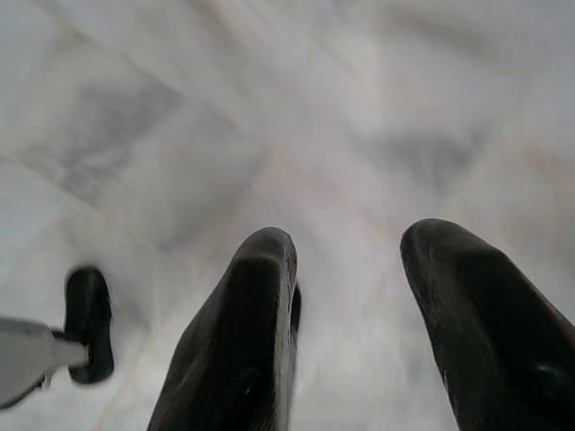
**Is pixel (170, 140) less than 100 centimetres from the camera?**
Yes

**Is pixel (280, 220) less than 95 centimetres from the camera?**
Yes

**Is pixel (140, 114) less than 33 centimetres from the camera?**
No

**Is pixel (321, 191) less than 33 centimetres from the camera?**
No

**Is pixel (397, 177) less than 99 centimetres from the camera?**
Yes

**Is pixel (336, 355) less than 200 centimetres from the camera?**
Yes

